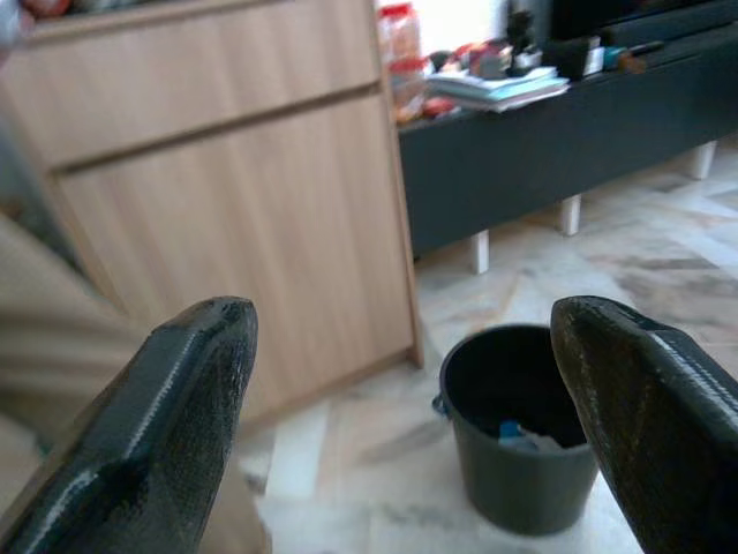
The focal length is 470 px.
[request] Depth to point x=303, y=72, please. Use meters. No need to be exact.
[reply] 0.76
[request] Depth to point x=442, y=379, please. Use meters. No need to be exact.
[reply] 0.79
[request] Depth to point x=189, y=192, please. Use meters. No need to be exact.
[reply] 0.76
[request] Depth to point x=668, y=297, please. Use meters. No need to be exact.
[reply] 1.30
[request] Depth to point x=251, y=536, please. Use meters. No need to be exact.
[reply] 0.69
[request] Depth to point x=650, y=365, please. Use meters. No need to be exact.
[reply] 0.07
